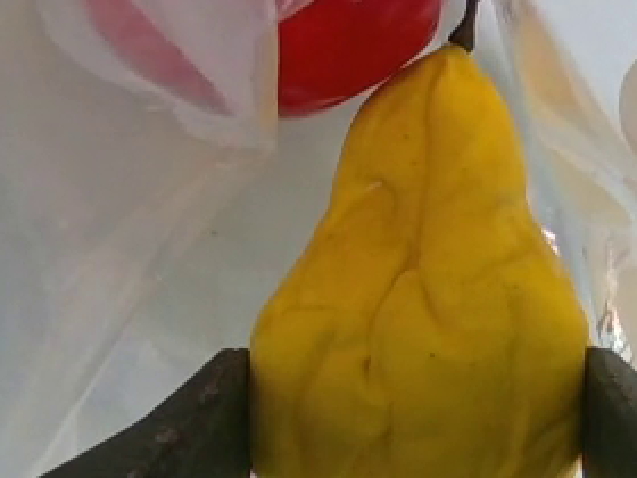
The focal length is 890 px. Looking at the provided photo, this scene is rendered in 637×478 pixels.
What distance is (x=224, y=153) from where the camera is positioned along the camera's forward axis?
20.4 cm

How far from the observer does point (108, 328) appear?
20.4cm

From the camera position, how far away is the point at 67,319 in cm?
20.2

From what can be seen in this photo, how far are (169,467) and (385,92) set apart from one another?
77mm

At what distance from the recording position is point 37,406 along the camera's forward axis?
202mm

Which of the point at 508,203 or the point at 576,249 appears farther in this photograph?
the point at 576,249

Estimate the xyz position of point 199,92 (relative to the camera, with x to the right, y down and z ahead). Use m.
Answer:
(-0.023, -0.029, 0.177)

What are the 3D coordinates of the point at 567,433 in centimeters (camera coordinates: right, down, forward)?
(3.8, 3.0, 13.1)

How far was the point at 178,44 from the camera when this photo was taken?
172mm

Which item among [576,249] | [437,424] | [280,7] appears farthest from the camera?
[576,249]

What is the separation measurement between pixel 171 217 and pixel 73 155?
24mm

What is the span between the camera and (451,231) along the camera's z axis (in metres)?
0.131

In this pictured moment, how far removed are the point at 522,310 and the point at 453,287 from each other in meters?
0.011

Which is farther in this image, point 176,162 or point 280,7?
point 176,162

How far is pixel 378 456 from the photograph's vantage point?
130 mm

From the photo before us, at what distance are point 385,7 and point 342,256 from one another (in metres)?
0.053

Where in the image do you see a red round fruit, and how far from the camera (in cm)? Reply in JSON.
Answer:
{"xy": [358, 21], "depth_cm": 16.4}

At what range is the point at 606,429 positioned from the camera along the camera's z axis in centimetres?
11.9
